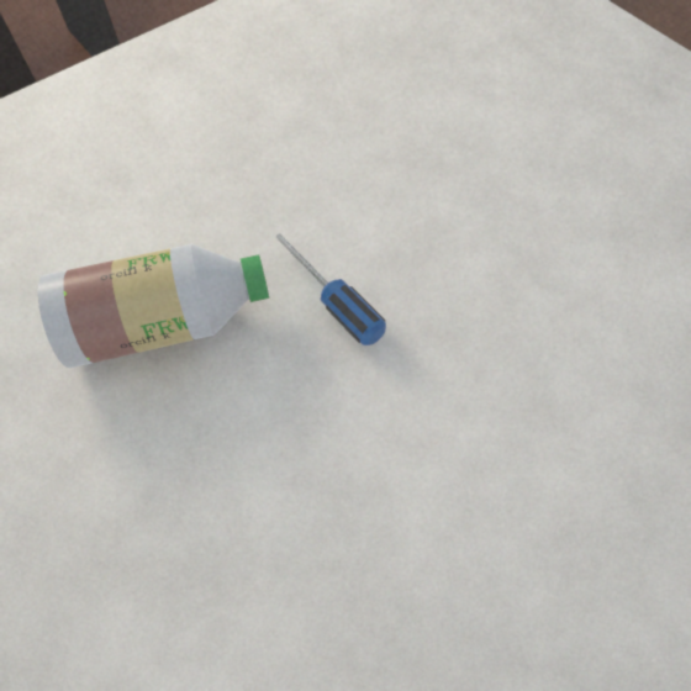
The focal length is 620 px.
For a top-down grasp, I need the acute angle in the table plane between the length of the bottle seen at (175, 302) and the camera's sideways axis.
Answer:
15 degrees.
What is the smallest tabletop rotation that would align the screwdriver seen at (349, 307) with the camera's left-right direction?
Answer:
50 degrees.
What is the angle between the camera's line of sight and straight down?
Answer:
28 degrees.
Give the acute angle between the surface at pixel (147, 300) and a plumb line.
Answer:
57 degrees.
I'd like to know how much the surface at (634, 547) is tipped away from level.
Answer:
0 degrees.
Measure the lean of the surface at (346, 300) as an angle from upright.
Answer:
82 degrees.
